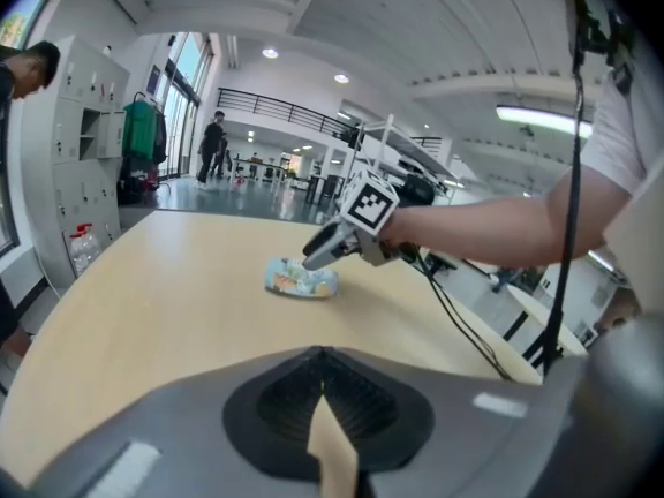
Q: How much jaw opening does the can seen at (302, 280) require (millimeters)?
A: About 57 mm across.
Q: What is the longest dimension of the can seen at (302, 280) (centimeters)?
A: 14.2 cm or so.
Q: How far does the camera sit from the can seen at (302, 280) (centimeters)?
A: The depth is 32.5 cm.
